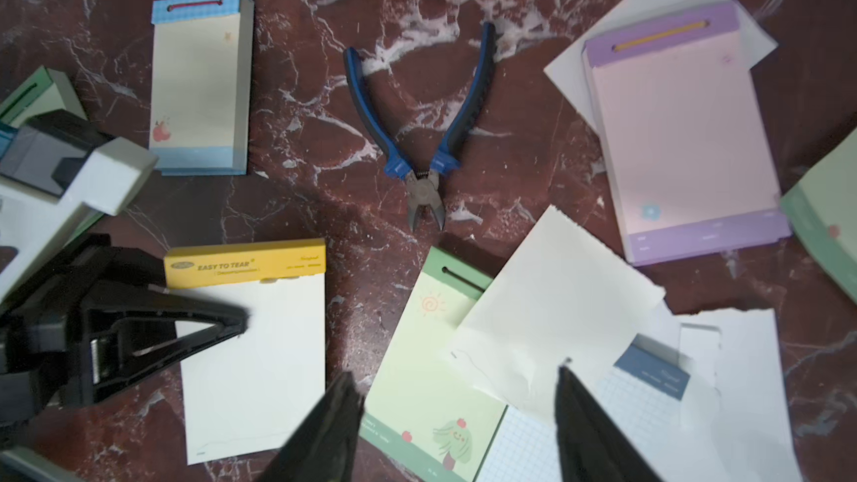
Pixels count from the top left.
1. If the gripper's shell got scuffed by the blue header at (653,378), which side, right or left in the camera's view, would the scuff least likely be on?
Left.
2. If the yellow header at (246,264) started tipping sideways toward the blue header at (653,378), which side of the yellow header at (246,264), right or left as the camera sees it, would need a brace?
Right.
3. A point further along the ray from the yellow header at (246,264) past the loose cream page at (547,311) lies on which side of the loose cream page at (547,311), left or right?
Right.
4. Were the loose cream page at (547,311) moved across to the gripper's other side, would it appear right of the gripper in the image?
No.
